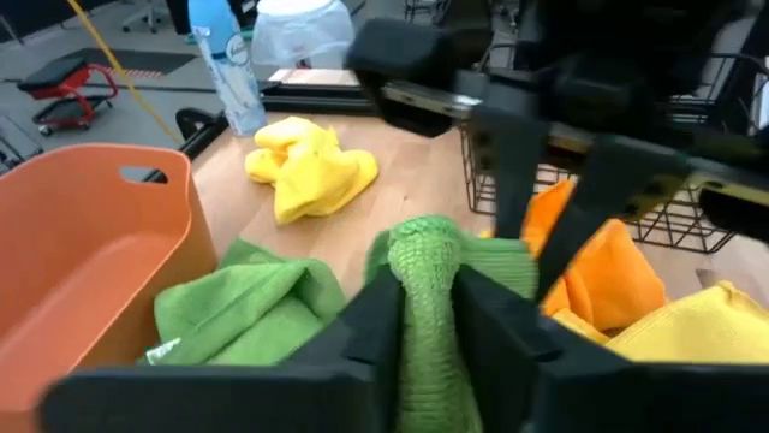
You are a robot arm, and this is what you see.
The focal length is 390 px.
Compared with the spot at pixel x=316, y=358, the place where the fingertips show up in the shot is higher.
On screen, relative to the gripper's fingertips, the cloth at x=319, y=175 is higher.
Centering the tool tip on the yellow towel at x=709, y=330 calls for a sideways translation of 17.6 cm to the right.
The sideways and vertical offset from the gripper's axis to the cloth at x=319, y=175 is 8.8 cm to the left and 4.4 cm down.
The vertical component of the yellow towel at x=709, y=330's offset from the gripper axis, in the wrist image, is 8.1 cm down.
